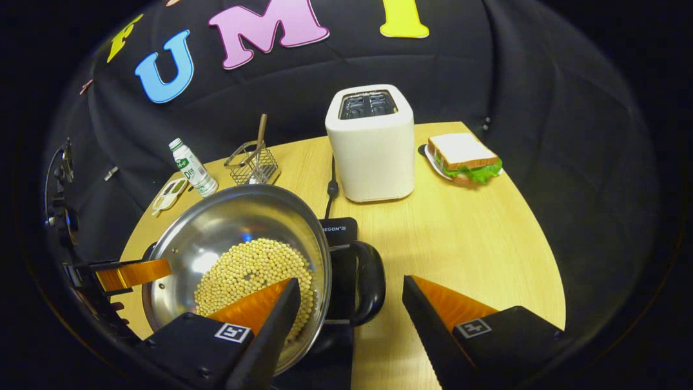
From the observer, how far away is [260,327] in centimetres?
7.8

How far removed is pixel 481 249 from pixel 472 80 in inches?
27.55

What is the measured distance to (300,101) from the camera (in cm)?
62.4

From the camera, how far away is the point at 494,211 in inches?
10.99

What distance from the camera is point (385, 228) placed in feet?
1.029

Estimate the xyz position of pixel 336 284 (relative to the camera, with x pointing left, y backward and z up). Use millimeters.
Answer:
(11, -214, -116)

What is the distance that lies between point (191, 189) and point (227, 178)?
7.00 inches

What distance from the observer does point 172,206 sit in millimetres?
522

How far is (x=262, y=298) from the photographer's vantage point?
0.110 metres

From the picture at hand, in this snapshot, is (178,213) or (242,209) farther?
(178,213)

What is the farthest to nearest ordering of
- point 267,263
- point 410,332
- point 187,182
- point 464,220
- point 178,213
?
1. point 187,182
2. point 178,213
3. point 464,220
4. point 267,263
5. point 410,332

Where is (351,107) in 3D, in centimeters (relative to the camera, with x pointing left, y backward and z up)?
(-0.8, -32.5, 17.1)

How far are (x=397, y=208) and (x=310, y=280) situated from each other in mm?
198

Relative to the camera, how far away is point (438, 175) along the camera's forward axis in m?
0.371

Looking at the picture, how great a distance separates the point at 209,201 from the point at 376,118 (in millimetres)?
273

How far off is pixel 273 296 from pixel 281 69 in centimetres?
69.9

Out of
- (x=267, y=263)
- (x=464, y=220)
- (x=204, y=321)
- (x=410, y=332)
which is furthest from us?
(x=464, y=220)

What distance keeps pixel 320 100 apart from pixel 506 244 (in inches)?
26.75

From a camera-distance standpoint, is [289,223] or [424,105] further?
[424,105]

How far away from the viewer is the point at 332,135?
27.0cm

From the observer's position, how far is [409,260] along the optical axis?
0.868 ft

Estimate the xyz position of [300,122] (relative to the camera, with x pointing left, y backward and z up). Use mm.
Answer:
(164, -683, 295)

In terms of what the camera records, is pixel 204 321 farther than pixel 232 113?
No
